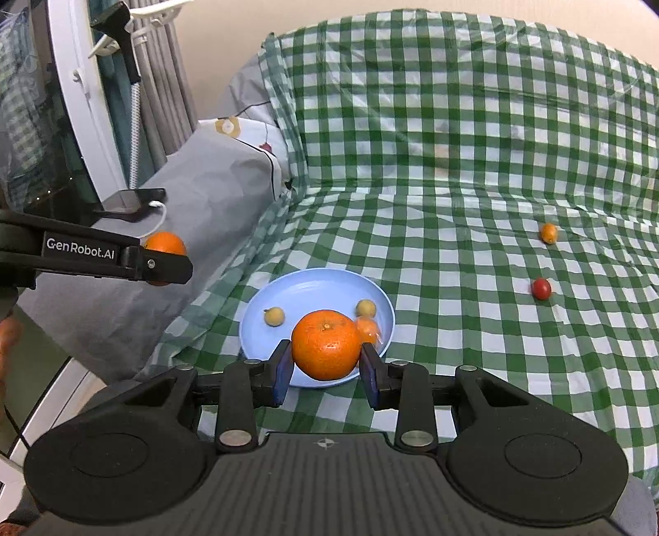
Seen from the camera, the spot at (353, 211) lies at a depth of 616 mm.
Seen from the camera, the spot at (430, 392) lies at a depth of 77 mm.
Seen from the camera, the spot at (130, 409) lies at a depth of 60 mm.
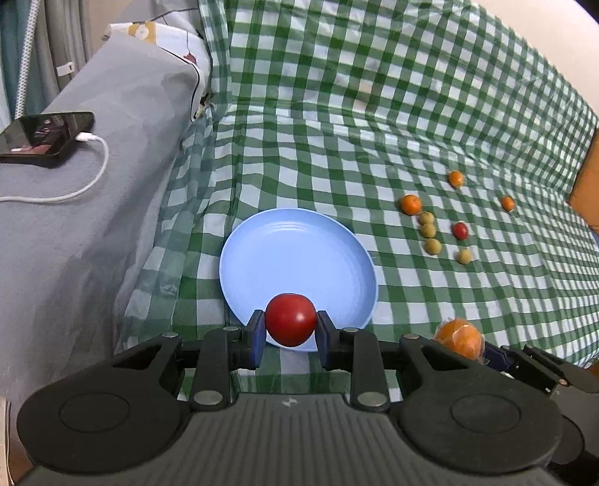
Seen from the camera, the spot at (493, 347) lies at a depth of 165 mm.
Seen from the camera, the spot at (487, 233) lies at a depth of 497 mm.
Seen from the camera, the spot at (295, 310) lies at a depth of 139 mm.
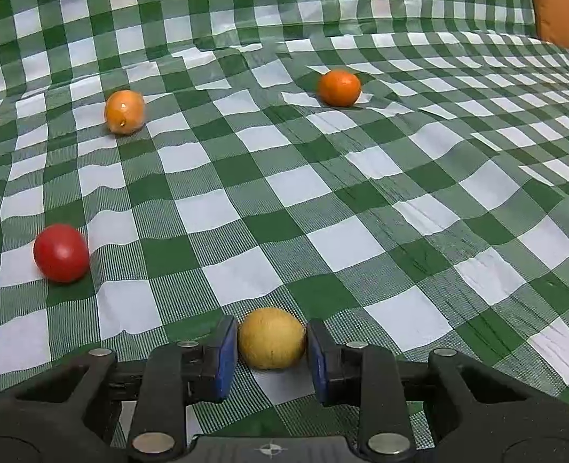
Seen from the camera, the spot at (338, 219) lies at a depth of 227 mm.
Seen from the camera, the spot at (305, 92) lies at a depth of 355 mm.
Seen from the camera, the spot at (284, 316) lies at a depth of 139 mm.
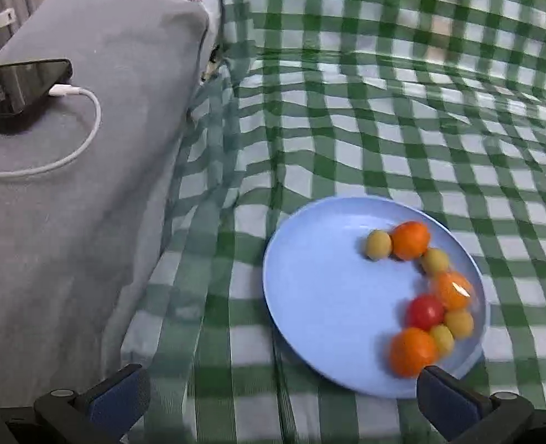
Seen from the camera, the spot at (51, 219) lies at a depth of 225 mm.
Seen from the camera, the spot at (207, 253) lies at a depth of 335 mm.
Seen from the camera, the spot at (113, 259) lies at a depth of 291 mm.
